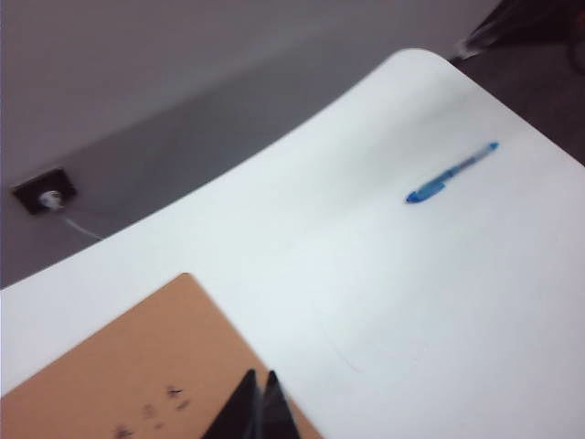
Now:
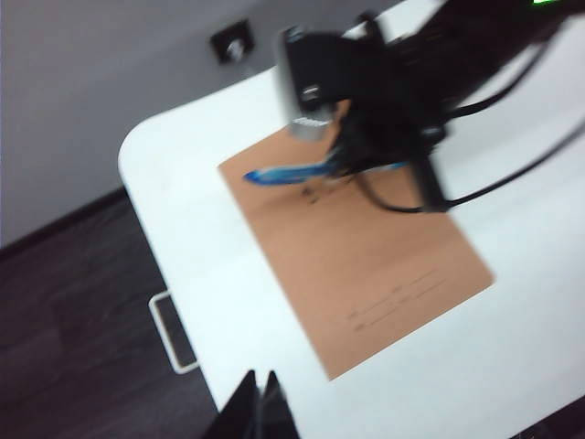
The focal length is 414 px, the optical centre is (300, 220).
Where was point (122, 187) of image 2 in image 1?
out of view
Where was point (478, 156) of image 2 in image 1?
[338, 346]
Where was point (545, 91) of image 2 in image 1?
[389, 259]
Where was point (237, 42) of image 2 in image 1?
[51, 194]
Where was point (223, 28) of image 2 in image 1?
[29, 182]
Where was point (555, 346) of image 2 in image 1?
out of view
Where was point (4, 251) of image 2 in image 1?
out of view
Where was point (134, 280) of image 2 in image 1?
out of view
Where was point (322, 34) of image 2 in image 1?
moved
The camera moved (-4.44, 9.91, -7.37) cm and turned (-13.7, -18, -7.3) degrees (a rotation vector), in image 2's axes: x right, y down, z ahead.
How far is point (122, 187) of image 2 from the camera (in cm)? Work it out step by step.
Same point in image 1: out of view, so can't triangulate
Depth ≈ 117.6 cm
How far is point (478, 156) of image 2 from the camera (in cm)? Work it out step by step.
Same point in image 1: (338, 346)
Lens distortion: small
Without the rotation = (338, 346) rotated by (13.7, 18, 7.3) degrees = (462, 261)
Disparity in y = 261 − 156 = 105 px
Pixels from centre = 261 − 220 = 41 px
Depth = (focal length × move down − pixels from centre × move ahead) ÷ disparity = (414 × 9.91 − 41 × (-7.37)) ÷ 105 = (4102.74 − (-302.17)) ÷ 105 = 4404.91 ÷ 105 = 42.0 cm
